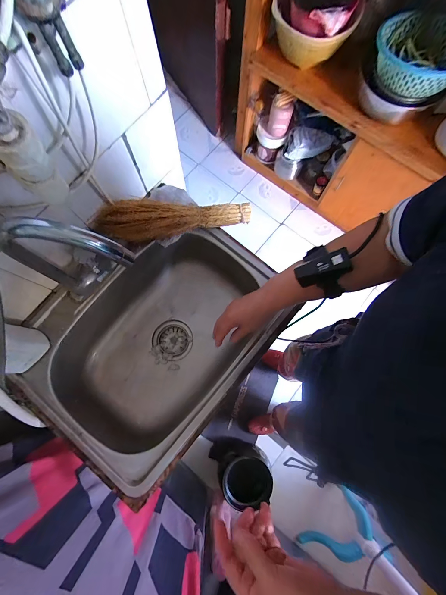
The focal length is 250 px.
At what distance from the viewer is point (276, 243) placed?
4.295ft

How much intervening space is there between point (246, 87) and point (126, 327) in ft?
3.66

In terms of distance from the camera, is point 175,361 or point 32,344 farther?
point 175,361

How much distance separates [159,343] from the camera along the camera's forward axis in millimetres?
642

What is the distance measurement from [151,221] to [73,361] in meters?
0.45

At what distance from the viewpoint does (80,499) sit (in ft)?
1.53

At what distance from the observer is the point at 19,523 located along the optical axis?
1.173 feet

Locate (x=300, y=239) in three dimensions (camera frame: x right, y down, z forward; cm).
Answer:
(39.9, -28.5, 132.4)

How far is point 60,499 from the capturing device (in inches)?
17.14

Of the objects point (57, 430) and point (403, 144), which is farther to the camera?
point (403, 144)

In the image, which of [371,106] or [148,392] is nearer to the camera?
[148,392]

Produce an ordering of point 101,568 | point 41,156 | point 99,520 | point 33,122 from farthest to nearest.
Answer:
1. point 99,520
2. point 101,568
3. point 33,122
4. point 41,156

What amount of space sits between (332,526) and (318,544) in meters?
0.14

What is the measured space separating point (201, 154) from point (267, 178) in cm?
38.4

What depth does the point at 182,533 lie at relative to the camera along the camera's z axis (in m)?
0.58

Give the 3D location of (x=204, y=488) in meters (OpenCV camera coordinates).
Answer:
(-0.080, 0.792, 0.930)

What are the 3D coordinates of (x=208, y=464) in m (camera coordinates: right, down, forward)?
(-0.070, 0.750, 1.014)

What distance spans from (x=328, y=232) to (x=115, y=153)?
1139 mm

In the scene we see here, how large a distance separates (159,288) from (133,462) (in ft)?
1.31

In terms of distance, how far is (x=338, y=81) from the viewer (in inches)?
35.71

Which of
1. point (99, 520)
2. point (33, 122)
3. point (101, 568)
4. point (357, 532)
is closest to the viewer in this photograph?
point (33, 122)

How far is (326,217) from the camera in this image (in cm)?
129.6

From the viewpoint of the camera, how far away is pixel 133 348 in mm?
621
